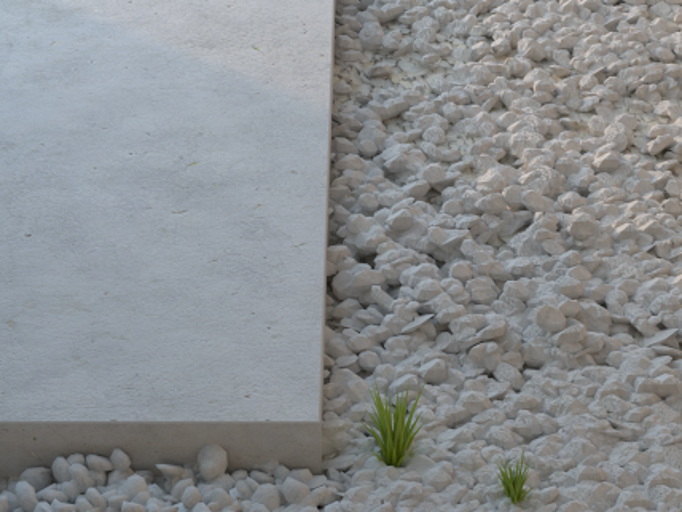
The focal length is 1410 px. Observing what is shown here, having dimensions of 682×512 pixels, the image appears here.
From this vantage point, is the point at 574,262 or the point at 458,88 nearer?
the point at 574,262

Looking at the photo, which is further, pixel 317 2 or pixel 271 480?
pixel 317 2

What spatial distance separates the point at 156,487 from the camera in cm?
205

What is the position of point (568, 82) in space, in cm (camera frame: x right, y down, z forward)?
(48, -37, 304)

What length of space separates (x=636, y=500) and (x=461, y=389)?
357 mm

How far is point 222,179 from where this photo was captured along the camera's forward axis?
8.42ft

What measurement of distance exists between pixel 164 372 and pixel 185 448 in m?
0.13

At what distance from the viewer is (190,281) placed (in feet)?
7.59

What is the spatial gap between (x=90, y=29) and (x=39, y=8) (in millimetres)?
163

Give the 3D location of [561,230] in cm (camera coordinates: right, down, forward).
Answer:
(40, -5, 257)

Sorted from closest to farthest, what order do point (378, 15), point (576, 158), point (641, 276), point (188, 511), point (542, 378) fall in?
point (188, 511) < point (542, 378) < point (641, 276) < point (576, 158) < point (378, 15)

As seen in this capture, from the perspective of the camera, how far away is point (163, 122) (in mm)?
2733

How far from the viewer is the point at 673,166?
109 inches

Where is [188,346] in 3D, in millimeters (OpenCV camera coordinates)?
(-236, 141, 2176)

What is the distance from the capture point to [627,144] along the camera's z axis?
9.31 ft

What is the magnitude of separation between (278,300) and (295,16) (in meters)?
1.01

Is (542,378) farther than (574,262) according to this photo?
No

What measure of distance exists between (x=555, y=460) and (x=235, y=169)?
0.86 metres

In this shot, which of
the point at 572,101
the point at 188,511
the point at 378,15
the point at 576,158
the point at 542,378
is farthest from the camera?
the point at 378,15

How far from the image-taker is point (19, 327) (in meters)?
2.22

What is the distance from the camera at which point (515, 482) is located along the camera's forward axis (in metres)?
1.99

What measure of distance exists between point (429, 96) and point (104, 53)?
688mm

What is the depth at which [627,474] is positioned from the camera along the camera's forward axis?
6.69ft
